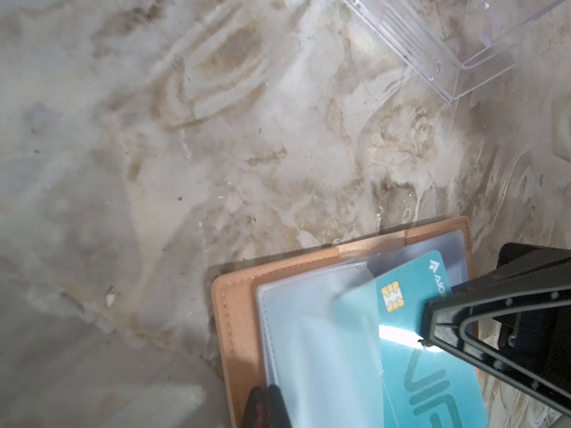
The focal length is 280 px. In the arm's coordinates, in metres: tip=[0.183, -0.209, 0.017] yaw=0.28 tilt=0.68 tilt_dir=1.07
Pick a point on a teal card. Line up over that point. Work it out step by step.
Teal card: pixel (430, 397)
Where the gripper would land: (247, 392)
Gap right in the image ≈ 0.082 m
Gap up in the image ≈ -0.014 m
Image right, in the arm's axes = (cos(yaw), sin(yaw)) = (cos(0.28), sin(0.28)) = (0.961, 0.276)
Image up, in the arm's axes = (-sin(yaw), cos(yaw)) = (-0.276, 0.961)
Move = gap right · image right + gap up · image up = 0.082 · (0.961, 0.276) + (-0.014) · (-0.276, 0.961) = (0.083, 0.009) m
New position = tip + move = (0.183, -0.209) + (0.083, 0.009) = (0.266, -0.200) m
Length of the move = √(0.083² + 0.009²) = 0.083 m
Lined up already (within 0.02 m)? 0.083 ≥ 0.02, so no
